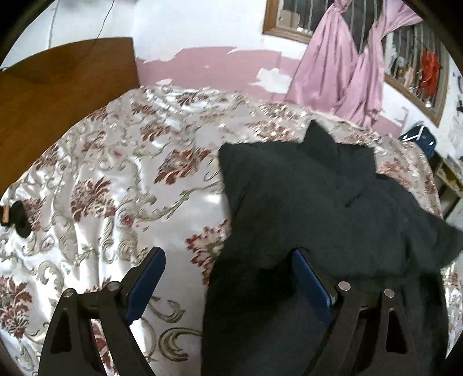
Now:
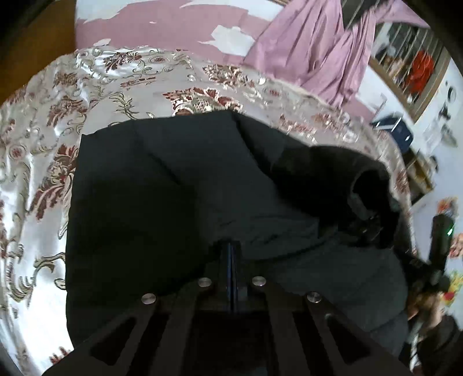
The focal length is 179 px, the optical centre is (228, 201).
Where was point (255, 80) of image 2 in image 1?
[299, 113]
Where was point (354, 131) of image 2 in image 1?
[383, 146]
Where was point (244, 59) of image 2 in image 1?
[286, 96]
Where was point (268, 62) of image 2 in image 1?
[306, 96]
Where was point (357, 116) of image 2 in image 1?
[386, 133]
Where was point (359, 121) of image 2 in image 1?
[388, 136]
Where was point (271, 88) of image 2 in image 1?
[311, 119]
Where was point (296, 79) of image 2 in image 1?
[330, 109]
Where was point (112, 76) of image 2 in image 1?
[187, 111]
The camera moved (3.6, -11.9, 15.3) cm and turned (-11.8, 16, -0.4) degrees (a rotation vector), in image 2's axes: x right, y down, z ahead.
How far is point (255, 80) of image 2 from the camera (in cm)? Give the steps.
In image 1: (299, 113)
Lens distortion: too large to triangulate
Depth by eye ~ 54.0 cm
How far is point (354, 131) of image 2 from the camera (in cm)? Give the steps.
In image 1: (383, 146)
Lens distortion: too large to triangulate
Depth by eye ~ 75.4 cm
